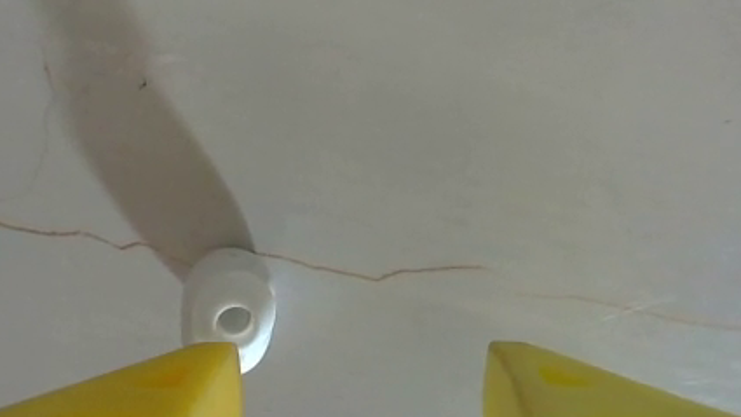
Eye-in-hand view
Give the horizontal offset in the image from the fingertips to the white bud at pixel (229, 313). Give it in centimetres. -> 2.1 left
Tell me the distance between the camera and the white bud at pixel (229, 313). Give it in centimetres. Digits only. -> 10.8
